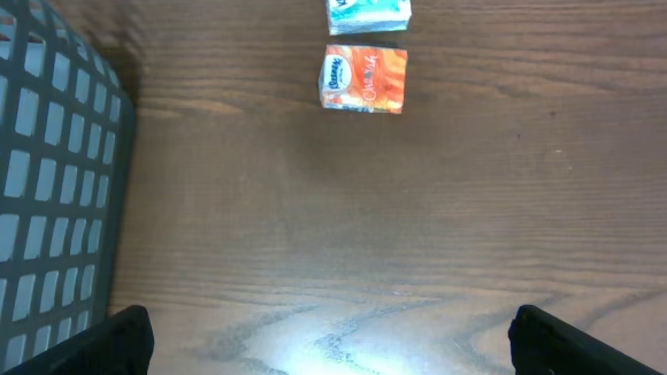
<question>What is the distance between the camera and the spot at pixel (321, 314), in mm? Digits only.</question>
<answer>330</answer>
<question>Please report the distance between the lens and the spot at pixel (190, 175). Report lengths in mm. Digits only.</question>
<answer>350</answer>
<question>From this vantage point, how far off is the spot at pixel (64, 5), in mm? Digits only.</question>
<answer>379</answer>
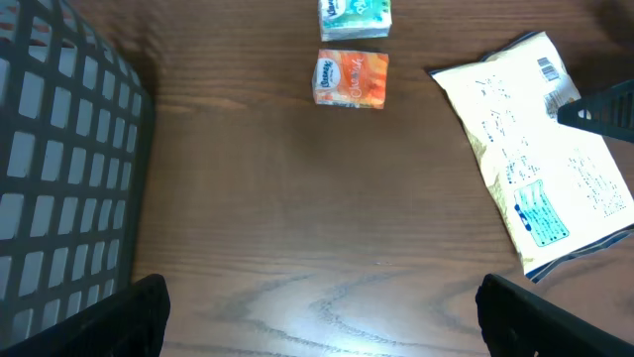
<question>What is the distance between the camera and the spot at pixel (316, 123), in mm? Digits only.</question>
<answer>351</answer>
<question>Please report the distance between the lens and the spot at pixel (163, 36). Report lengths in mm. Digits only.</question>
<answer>372</answer>
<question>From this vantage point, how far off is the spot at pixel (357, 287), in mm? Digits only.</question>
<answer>330</answer>
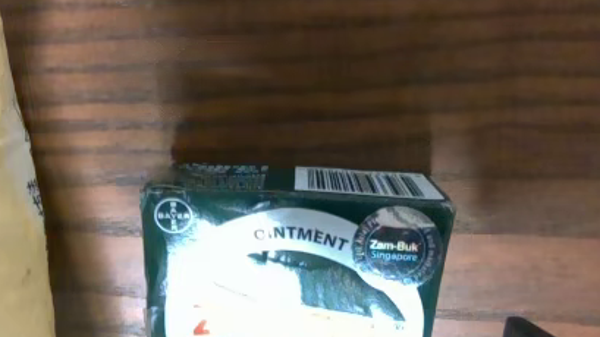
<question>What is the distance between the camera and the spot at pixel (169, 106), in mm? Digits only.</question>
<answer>113</answer>
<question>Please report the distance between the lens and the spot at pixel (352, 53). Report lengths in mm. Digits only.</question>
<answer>109</answer>
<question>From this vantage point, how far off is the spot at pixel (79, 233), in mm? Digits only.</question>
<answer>122</answer>
